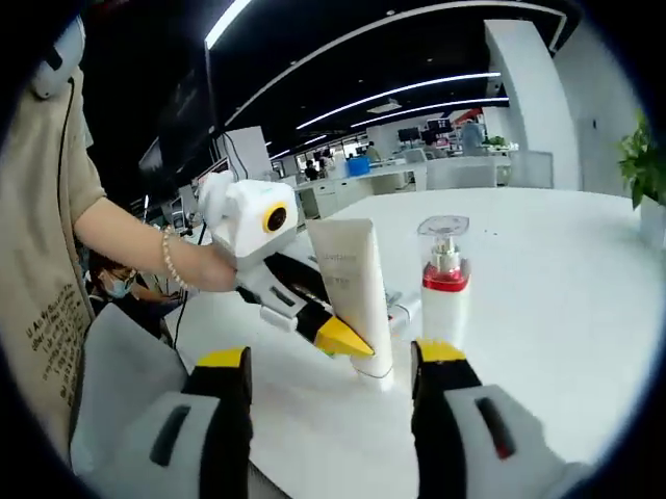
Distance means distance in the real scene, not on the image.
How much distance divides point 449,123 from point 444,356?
5111 millimetres

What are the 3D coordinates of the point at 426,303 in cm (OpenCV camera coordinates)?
(7.8, 4.4, 16.3)

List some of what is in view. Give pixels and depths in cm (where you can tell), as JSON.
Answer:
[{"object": "white table", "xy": [541, 312]}, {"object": "pump bottle", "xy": [444, 281], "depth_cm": 14.5}]

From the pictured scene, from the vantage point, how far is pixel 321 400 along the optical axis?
7.90 inches

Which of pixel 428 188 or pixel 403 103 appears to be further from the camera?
pixel 403 103

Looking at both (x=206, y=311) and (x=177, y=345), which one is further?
(x=206, y=311)

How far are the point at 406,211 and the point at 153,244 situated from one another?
76.6cm

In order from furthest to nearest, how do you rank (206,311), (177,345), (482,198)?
(482,198), (206,311), (177,345)

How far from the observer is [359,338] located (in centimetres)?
16.1

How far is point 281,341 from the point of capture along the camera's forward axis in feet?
1.034

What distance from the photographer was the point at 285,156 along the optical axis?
5345 millimetres

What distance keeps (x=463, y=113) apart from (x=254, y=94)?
15.977 ft

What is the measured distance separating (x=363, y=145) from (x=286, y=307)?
5.646m

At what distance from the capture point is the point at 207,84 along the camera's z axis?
40.2 cm

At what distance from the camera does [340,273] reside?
15.2cm

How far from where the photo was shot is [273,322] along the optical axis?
16.8 cm

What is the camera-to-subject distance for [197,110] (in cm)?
46.8

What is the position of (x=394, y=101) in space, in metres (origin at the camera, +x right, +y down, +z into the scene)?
(1.548, -3.573, 4.238)
